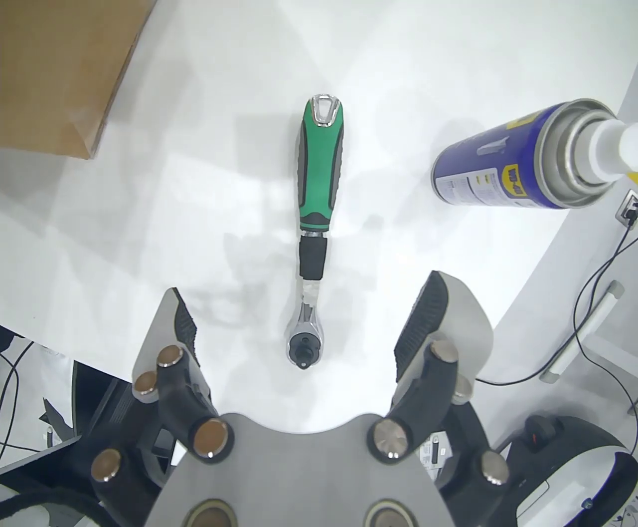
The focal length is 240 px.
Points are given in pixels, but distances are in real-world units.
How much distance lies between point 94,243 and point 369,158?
0.780 ft

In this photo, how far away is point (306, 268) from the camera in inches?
7.21

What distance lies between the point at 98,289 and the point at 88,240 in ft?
0.149

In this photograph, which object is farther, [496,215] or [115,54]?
[496,215]

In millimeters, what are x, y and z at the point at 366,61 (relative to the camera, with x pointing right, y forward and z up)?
(38, 158, 139)

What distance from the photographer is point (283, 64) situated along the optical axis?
0.527ft

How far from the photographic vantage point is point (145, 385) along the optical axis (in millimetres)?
76

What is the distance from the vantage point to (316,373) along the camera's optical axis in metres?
0.227

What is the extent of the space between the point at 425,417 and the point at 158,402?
0.247 feet

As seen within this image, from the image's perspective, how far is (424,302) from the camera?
94mm

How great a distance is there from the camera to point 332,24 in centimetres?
15.2

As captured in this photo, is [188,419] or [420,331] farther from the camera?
[420,331]

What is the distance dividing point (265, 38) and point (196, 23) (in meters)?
0.050

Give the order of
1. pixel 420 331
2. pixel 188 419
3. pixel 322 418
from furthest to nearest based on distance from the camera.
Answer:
pixel 322 418
pixel 420 331
pixel 188 419

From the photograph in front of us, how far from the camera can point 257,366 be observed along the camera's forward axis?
0.227m

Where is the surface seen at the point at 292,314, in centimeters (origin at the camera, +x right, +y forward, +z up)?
(-1.7, 21.2, -4.8)

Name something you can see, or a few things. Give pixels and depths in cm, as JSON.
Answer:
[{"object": "green-handled ratchet", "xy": [320, 164], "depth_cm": 15.4}, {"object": "blue spray can", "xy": [503, 164], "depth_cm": 10.8}]

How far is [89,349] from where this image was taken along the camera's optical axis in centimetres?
22.8
